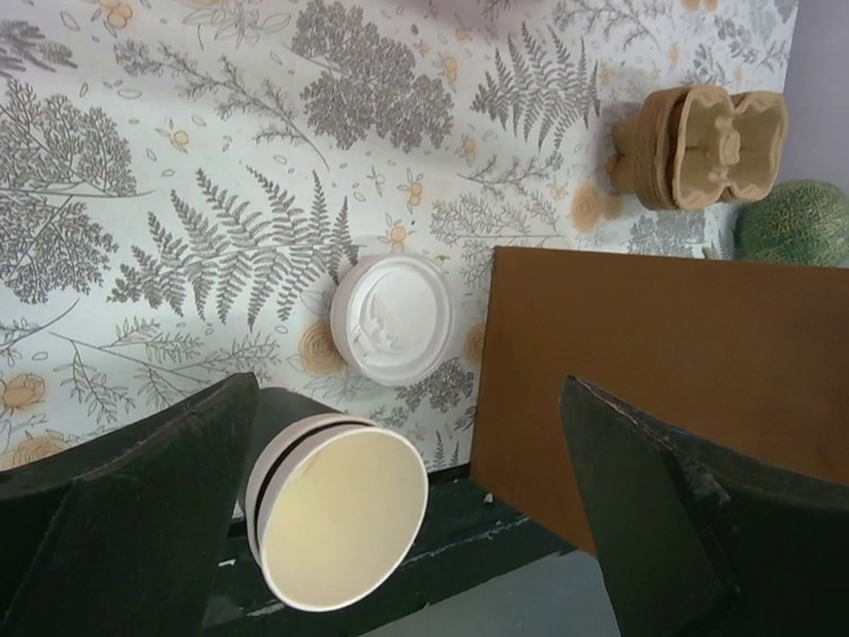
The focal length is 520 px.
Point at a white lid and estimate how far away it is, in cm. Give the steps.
Position in the image: (390, 311)
Opposite edges: (391, 255), (391, 384)
Size in pixels = 384 - 255 = 129 px
True size ≈ 9.0 cm
Depth = focal length * true size / size in pixels = 520 * 9.0 / 129 = 36.3 cm
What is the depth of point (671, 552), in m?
0.09
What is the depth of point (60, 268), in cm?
27.2
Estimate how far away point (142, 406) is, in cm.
30.6
